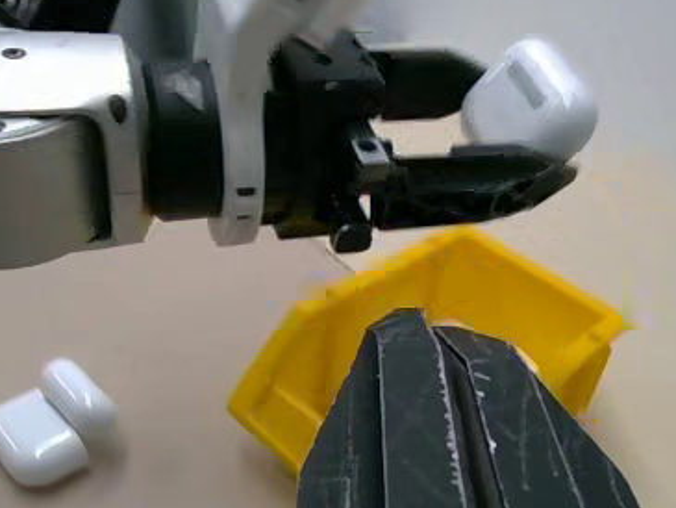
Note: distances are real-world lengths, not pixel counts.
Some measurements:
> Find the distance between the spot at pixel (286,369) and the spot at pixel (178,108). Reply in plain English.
The 3D distance between the spot at pixel (286,369) and the spot at pixel (178,108) comes to 161 millimetres.
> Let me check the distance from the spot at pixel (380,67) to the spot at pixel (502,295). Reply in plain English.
Taking depth into account, the spot at pixel (380,67) and the spot at pixel (502,295) are 192 millimetres apart.
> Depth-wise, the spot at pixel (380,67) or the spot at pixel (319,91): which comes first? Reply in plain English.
In the comparison between the spot at pixel (380,67) and the spot at pixel (319,91), the closer to the camera is the spot at pixel (319,91).
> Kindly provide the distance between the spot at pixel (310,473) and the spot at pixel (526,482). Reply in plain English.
Taking depth into account, the spot at pixel (310,473) and the spot at pixel (526,482) are 19 millimetres apart.
